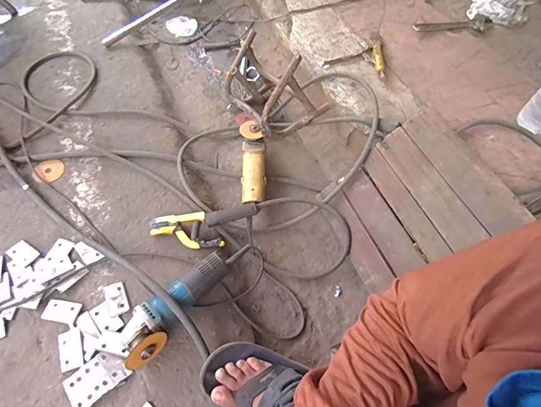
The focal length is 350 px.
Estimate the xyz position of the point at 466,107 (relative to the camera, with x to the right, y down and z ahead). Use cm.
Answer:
(51.8, -25.2, 92.6)

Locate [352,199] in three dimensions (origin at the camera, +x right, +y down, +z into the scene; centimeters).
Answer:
(20.0, -0.9, 85.9)

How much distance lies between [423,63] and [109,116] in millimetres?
928

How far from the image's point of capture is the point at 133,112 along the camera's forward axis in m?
1.045

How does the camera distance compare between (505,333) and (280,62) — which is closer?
(505,333)

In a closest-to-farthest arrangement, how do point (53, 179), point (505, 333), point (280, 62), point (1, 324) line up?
point (505, 333) < point (1, 324) < point (53, 179) < point (280, 62)

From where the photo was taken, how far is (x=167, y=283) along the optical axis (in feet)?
2.514

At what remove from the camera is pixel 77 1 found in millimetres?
1349

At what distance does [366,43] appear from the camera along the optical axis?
106.7cm

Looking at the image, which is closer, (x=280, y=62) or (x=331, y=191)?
(x=331, y=191)

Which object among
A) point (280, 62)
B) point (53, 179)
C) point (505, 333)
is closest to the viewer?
point (505, 333)

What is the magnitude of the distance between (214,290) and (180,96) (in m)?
0.705

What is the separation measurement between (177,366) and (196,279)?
16.7cm

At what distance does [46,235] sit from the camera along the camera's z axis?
2.626 ft

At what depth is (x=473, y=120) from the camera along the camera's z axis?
90.7cm

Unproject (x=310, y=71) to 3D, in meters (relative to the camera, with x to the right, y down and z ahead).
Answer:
(0.121, -0.398, 1.062)

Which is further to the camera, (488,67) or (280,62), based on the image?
(280,62)

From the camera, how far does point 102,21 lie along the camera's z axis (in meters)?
1.287

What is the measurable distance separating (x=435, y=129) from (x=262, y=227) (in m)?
0.467

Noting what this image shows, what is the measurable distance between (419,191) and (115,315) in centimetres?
68.8

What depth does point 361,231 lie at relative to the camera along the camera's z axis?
32.59 inches

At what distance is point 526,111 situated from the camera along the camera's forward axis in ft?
2.827

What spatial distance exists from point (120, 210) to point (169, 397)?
0.437 metres
